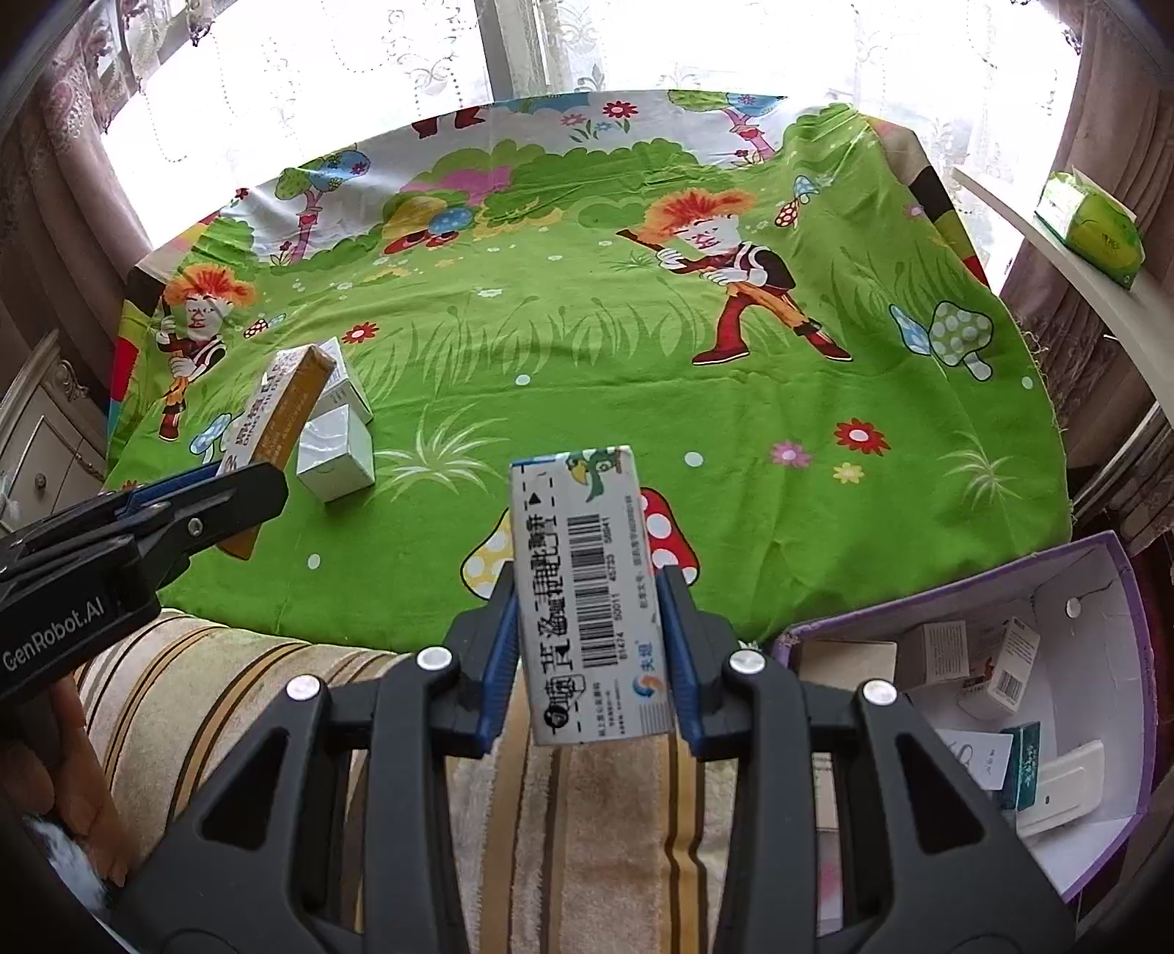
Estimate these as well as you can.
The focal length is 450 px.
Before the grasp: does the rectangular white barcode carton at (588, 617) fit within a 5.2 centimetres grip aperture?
Yes

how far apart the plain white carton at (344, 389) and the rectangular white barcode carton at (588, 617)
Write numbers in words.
Twenty-four centimetres

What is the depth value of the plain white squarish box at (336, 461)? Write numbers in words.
Twenty-three centimetres

